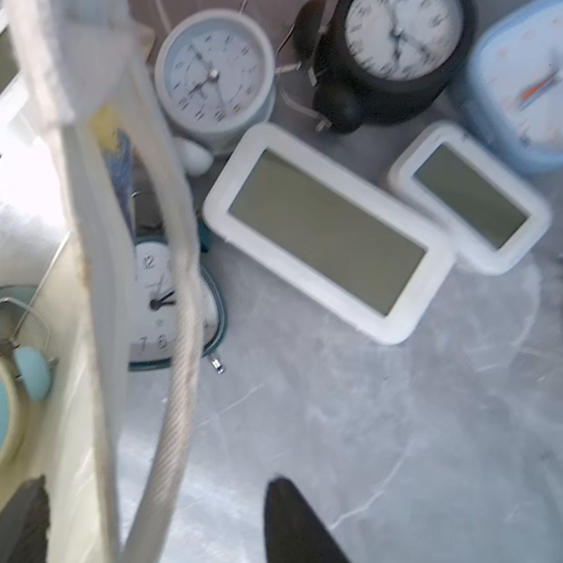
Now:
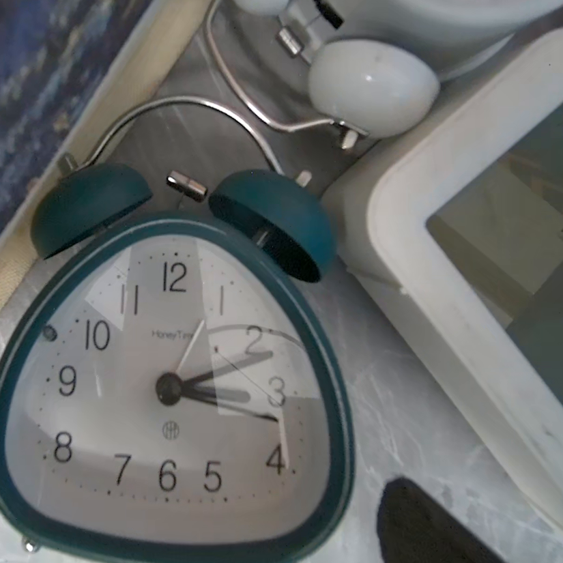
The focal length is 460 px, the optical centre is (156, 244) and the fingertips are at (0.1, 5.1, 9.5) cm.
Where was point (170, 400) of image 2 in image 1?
[156, 309]
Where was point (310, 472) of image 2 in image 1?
[211, 318]
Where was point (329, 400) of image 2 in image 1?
[209, 289]
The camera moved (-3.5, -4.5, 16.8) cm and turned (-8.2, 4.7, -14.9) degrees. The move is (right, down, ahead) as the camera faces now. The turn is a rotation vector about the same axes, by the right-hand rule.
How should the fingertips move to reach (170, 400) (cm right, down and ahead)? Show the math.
Match in image 1: (156, 309)
Lens distortion: small
Corrected for the turn = (156, 309) rotated by (8.2, -4.7, 14.9) degrees = (111, 237)
Disparity in y = 237 - 400 = -163 px
Pixels from centre = 237 - 244 = -7 px
Depth = (focal length * move down - pixels from centre * move ahead) / disparity = (460 * (-4.5) - (-7) * 16.8) / (-163) = (-2070 - (-117.6)) / (-163) = -1952.4 / (-163) = 12.0 cm
Right of the camera ~ 0.4 cm
Down from the camera ~ 3.8 cm
From the fingertips = (right, down, depth) - fingertips = (0.4, 3.8, 12.0) - (0.1, 5.1, 9.5) = (0.3, -1.3, 2.5) cm
Between the fingers? no
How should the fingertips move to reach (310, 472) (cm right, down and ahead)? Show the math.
Match in image 1: (211, 318)
Lens distortion: small
Corrected for the turn = (211, 318) rotated by (8.2, -4.7, 14.9) degrees = (161, 259)
Disparity in y = 259 - 472 = -213 px
Pixels from centre = 259 - 244 = 15 px
Depth = (focal length * move down - pixels from centre * move ahead) / disparity = (460 * (-4.5) - 15 * 16.8) / (-213) = (-2070 - 252) / (-213) = -2322 / (-213) = 10.9 cm
Right of the camera ~ 3.6 cm
Down from the camera ~ 5.0 cm
From the fingertips = (right, down, depth) - fingertips = (3.6, 5.0, 10.9) - (0.1, 5.1, 9.5) = (3.5, -0.1, 1.4) cm
Between the fingers? maybe
